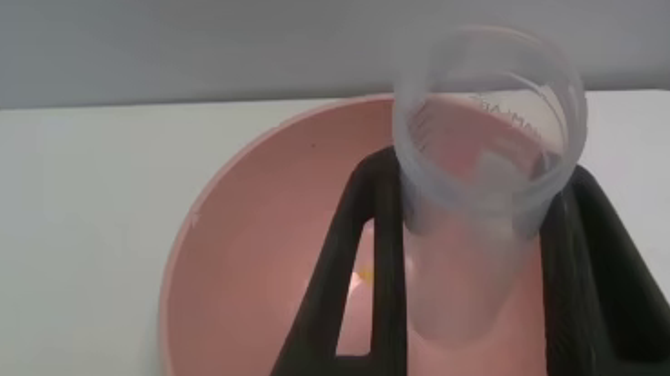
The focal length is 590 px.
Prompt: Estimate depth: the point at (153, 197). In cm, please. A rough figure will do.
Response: approximately 30cm

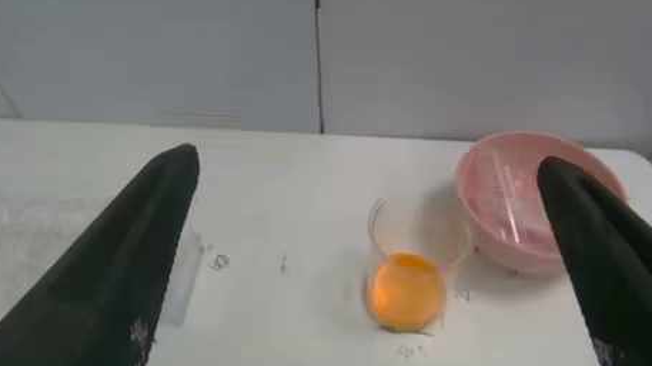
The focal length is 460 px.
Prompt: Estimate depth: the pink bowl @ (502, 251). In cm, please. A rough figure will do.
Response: approximately 39cm

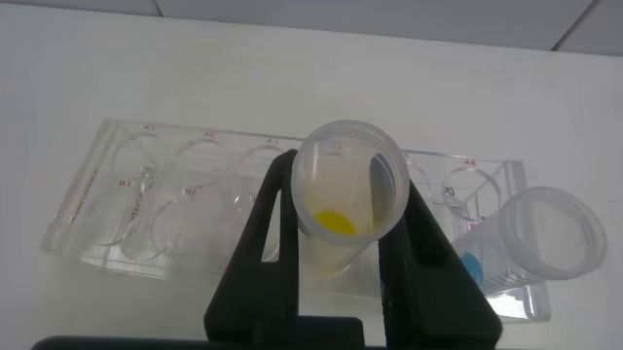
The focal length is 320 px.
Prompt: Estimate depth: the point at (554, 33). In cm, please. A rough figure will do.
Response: approximately 29cm

